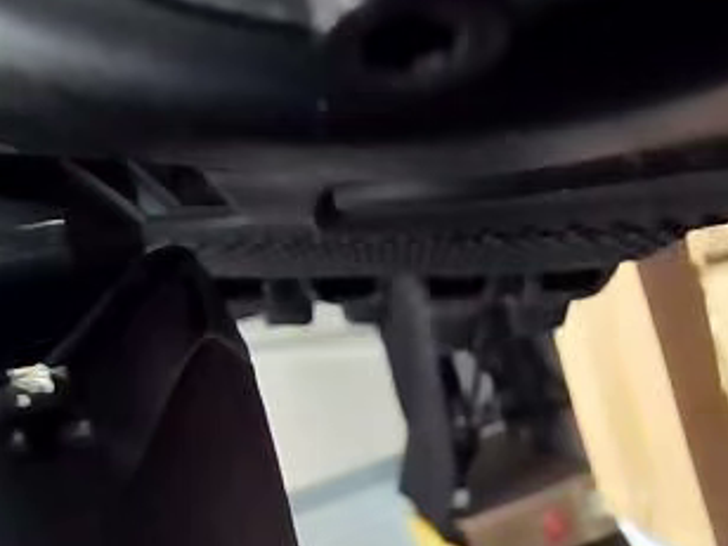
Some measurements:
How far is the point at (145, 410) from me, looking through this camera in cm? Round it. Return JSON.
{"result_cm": 6}
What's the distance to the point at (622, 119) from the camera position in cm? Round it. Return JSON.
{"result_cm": 6}
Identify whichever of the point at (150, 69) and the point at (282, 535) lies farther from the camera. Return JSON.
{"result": "point at (282, 535)"}
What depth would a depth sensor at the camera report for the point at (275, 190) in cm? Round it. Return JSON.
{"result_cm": 7}
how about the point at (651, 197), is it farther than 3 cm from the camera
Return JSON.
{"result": true}
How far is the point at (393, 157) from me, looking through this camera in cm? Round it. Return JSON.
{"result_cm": 6}
